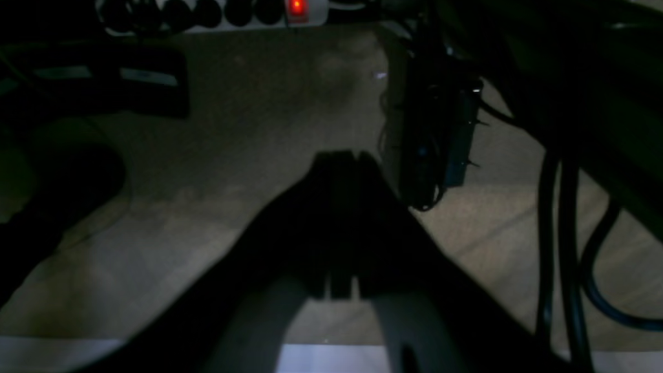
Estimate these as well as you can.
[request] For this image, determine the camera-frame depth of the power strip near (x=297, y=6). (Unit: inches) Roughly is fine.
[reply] 18 in.
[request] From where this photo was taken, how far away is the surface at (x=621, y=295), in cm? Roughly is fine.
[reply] 93 cm.
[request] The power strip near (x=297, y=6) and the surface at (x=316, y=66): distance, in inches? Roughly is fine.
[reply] 6 in.
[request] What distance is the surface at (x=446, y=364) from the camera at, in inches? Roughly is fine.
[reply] 2 in.
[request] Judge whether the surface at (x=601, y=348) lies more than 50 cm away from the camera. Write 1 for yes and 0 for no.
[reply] 1
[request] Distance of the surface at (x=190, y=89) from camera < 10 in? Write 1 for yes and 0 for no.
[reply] 0
